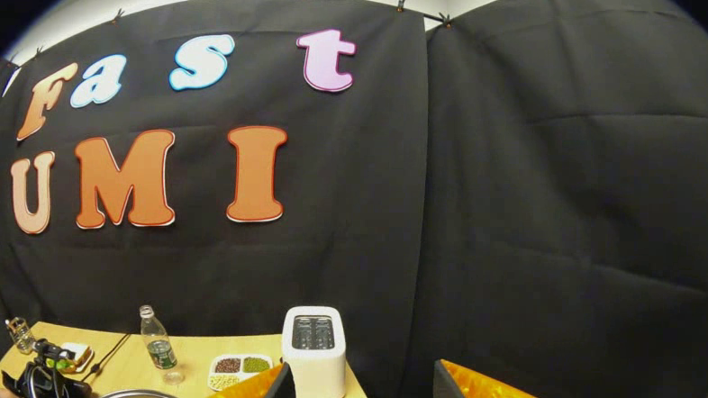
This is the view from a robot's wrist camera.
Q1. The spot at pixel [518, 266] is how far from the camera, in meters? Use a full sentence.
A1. The spot at pixel [518, 266] lies at roughly 0.640 meters from the camera.

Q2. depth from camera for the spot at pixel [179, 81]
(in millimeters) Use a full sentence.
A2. The spot at pixel [179, 81] lies at roughly 706 millimeters from the camera.

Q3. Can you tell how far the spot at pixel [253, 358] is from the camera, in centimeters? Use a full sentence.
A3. The estimated depth of the spot at pixel [253, 358] from the camera is 60.2 centimeters.

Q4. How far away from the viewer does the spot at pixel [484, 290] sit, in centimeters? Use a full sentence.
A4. The spot at pixel [484, 290] has a depth from the camera of 71.6 centimeters.

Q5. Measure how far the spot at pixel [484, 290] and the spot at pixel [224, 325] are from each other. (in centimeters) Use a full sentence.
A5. The distance separating the spot at pixel [484, 290] and the spot at pixel [224, 325] is roughly 78.8 centimeters.

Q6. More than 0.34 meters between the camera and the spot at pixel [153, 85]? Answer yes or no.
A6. Yes

